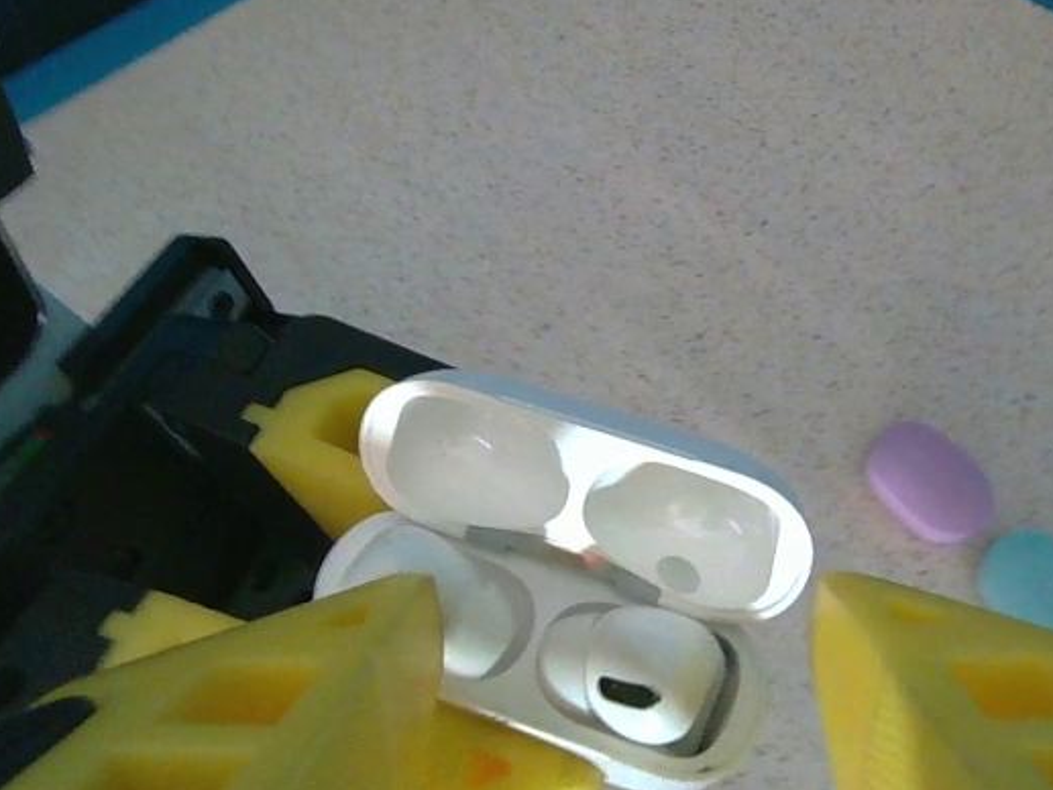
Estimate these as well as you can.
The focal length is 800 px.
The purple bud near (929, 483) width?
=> 6.0 cm
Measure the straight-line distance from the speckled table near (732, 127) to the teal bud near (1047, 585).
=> 31.2 cm
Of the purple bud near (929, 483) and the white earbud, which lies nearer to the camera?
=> The white earbud
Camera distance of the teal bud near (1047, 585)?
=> 33.6 cm
